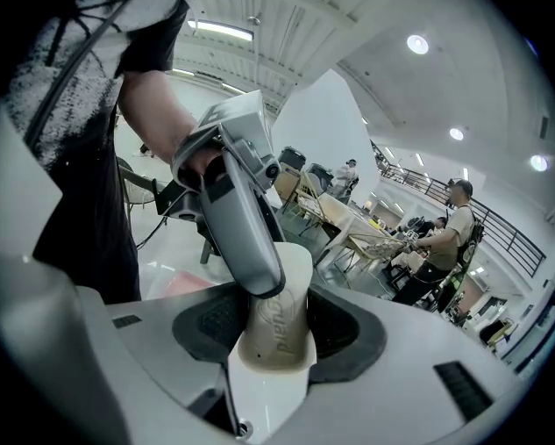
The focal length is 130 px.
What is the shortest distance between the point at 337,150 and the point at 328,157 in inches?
10.96

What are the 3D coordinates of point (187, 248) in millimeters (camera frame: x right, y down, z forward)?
(-857, 253, 1117)

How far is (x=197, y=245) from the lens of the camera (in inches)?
47.83

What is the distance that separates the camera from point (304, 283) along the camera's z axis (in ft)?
0.285

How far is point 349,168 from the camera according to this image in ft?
9.567

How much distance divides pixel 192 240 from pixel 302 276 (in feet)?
4.724

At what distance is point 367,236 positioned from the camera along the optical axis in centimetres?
116.8

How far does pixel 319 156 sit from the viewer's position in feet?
8.555

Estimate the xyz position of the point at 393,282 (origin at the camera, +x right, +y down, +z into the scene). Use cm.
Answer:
(211.5, 110.6, 186.4)

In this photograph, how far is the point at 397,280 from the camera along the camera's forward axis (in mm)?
1853

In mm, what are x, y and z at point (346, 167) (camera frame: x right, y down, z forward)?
(1698, -1353, 2900)

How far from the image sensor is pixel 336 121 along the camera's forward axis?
7.277ft

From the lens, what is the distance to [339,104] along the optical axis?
2021 millimetres

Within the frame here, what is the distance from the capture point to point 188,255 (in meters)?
1.069
